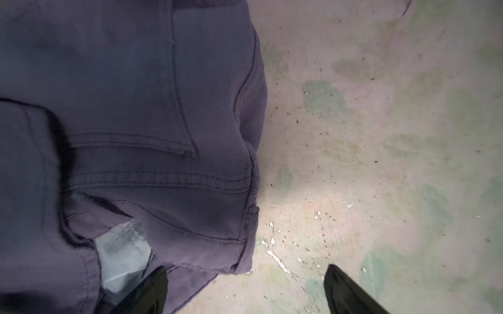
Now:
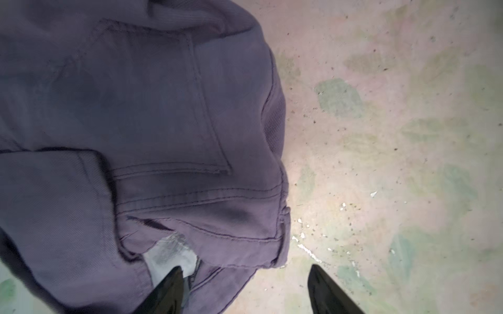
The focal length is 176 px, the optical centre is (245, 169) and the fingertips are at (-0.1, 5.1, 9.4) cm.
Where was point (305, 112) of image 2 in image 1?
[289, 110]
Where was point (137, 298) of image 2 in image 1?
[80, 291]
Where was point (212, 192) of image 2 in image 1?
[173, 175]
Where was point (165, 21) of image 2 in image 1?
out of view
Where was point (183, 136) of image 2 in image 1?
[144, 102]
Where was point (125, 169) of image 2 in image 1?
[80, 136]
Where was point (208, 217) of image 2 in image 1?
[165, 205]
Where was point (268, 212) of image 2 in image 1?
[232, 207]
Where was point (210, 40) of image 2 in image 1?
[189, 7]
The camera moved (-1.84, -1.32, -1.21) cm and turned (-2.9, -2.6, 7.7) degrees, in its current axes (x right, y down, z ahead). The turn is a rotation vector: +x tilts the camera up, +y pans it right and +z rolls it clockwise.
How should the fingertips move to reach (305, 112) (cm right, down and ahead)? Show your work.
Match in image 1: (289, 110)
Lens distortion: small
Without the rotation = (289, 110) rotated by (2.9, 2.6, -7.7) degrees = (289, 93)
Parallax in y = 93 − 112 = -19 px
Pixels from centre = 93 − 169 = -76 px
Depth = (focal length × move down − pixels from centre × move ahead) / parallax = (176 × (-1.32) − (-76) × (-1.21)) / (-19) = (-232.32 − 91.96) / (-19) = -324.28 / (-19) = 17.1 cm
Right of the camera ≈ 5.9 cm
Down from the camera ≈ -5.2 cm
From the fingertips = (right, down, depth) − fingertips = (5.9, -5.2, 17.1) − (-0.1, 5.1, 9.4) = (6.0, -10.3, 7.7) cm
Between the fingers? no
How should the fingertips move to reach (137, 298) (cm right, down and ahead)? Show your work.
Match in image 1: (80, 291)
Lens distortion: small, but non-square pixels can throw off triangulation
Depth ≈ 19.4 cm
Right of the camera ≈ -12.0 cm
Down from the camera ≈ 13.2 cm
From the fingertips = (right, down, depth) − fingertips = (-12.0, 13.2, 19.4) − (-0.1, 5.1, 9.4) = (-11.9, 8.1, 10.0) cm
Between the fingers? no
